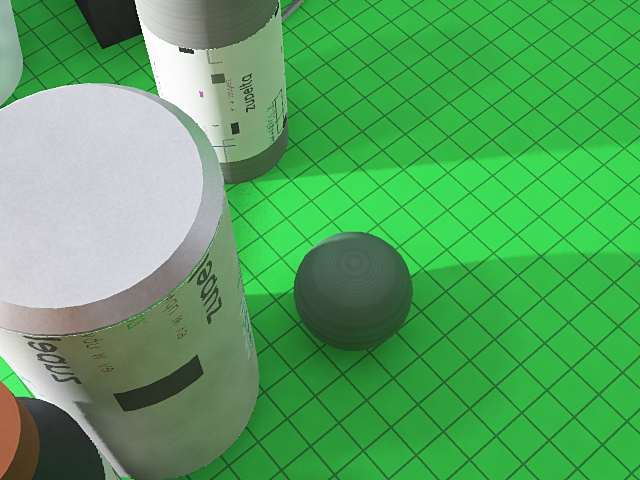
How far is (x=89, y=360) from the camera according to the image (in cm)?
18.9

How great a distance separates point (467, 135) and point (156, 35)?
0.14 meters

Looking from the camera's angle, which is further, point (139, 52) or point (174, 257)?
point (139, 52)

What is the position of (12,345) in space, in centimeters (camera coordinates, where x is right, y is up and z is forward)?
(-6.6, -2.3, 18.7)

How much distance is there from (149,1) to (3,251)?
4.33 inches

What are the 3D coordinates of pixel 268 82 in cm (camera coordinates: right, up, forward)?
(-1.8, 5.4, 29.8)

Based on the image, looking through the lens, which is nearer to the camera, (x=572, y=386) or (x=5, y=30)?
(x=572, y=386)

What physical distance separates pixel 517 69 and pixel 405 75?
0.05 meters

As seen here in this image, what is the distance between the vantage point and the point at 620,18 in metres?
0.38

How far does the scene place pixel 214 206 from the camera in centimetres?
19.0

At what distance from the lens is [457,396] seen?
293mm

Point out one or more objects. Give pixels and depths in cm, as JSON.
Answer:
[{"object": "can", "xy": [124, 276], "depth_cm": 17.9}]

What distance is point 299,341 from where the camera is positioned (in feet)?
0.99

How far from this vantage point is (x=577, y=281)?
0.31 m

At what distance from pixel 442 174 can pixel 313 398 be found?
0.10 m

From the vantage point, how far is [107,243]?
7.19 inches

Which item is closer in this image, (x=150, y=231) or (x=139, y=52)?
(x=150, y=231)

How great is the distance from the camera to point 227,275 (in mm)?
208
